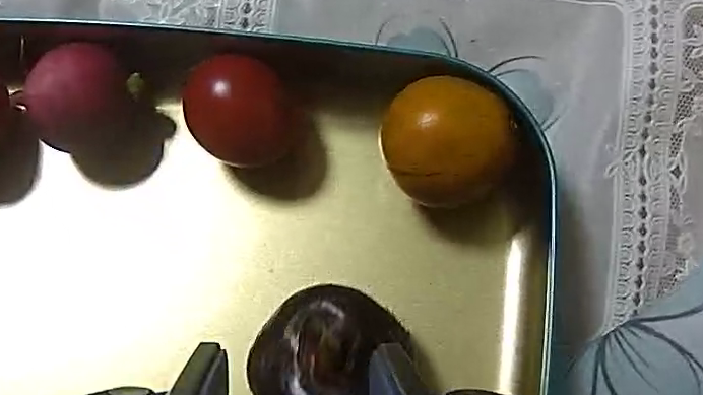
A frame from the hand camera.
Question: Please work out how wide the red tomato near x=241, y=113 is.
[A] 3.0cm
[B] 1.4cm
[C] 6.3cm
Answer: A

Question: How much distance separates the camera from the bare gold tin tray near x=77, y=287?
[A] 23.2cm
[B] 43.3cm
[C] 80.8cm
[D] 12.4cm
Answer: A

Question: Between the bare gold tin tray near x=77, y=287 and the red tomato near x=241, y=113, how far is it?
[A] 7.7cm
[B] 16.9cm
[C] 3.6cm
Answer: A

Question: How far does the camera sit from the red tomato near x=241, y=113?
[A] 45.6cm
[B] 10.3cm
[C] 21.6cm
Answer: C

